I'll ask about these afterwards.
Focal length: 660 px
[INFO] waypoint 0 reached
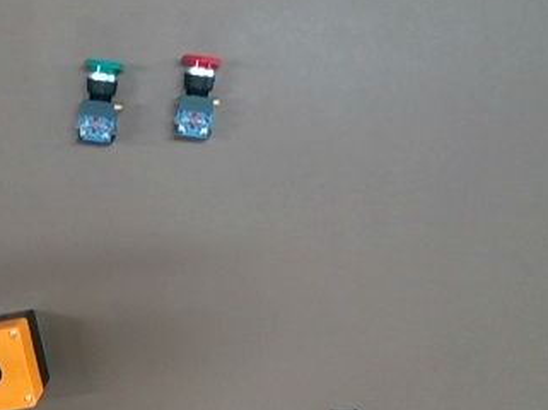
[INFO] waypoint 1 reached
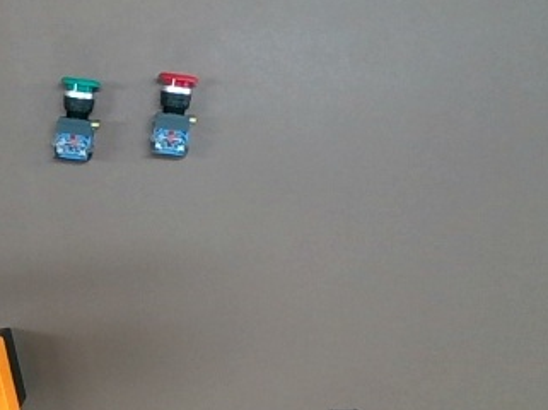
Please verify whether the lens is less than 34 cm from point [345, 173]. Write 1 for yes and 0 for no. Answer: 0
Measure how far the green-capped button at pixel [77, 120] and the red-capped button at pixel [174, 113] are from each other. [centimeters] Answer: 9.3 cm.
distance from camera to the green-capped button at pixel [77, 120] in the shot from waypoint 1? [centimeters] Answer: 60.4 cm.
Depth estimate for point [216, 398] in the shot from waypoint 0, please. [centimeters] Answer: 68.3 cm.
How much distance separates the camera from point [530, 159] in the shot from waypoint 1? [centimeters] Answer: 70.1 cm.
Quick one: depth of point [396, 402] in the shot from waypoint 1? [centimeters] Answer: 70.8 cm.
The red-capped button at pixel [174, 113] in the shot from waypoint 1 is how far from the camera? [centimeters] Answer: 62.9 cm.
